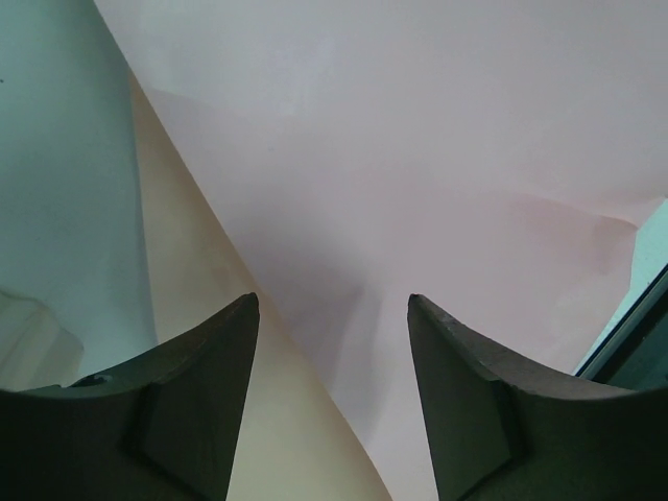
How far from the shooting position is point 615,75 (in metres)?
0.23

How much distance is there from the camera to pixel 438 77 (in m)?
0.20

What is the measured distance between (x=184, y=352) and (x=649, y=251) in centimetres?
33.1

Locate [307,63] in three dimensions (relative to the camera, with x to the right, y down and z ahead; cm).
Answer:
(-1.2, -8.4, 17.6)

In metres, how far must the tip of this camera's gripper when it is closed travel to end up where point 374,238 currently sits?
0.08

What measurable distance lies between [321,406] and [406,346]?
63mm

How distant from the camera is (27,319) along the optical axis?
16.7 cm

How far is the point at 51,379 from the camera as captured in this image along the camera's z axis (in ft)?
0.55

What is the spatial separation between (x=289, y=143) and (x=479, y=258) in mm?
133

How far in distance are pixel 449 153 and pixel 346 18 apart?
8.3 centimetres

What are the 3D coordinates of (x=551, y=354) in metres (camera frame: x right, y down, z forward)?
(0.159, 0.072, 0.299)

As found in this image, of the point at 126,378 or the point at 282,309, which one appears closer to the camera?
the point at 126,378

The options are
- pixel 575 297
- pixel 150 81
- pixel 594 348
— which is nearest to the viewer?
pixel 150 81

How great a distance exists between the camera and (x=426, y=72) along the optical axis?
0.636 ft

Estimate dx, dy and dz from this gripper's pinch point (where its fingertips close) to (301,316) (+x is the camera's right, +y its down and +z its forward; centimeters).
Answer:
(-1.7, 1.5, 7.1)

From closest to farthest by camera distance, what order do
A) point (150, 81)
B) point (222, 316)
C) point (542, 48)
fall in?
point (222, 316)
point (150, 81)
point (542, 48)

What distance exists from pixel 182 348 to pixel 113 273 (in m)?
0.11

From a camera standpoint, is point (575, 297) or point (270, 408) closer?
point (270, 408)

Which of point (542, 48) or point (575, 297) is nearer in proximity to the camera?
point (542, 48)

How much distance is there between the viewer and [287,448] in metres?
0.25

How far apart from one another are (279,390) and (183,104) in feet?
0.51

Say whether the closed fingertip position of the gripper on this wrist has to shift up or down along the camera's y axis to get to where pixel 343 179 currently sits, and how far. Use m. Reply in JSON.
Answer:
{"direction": "up", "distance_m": 0.055}

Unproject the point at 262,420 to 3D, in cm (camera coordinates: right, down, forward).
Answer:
(-4.3, 9.5, 23.7)

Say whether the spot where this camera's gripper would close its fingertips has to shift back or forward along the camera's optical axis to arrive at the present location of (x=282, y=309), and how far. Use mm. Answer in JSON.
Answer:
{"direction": "forward", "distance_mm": 66}

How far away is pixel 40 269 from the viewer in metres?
0.17

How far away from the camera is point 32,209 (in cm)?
16.4

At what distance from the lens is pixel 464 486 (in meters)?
0.08
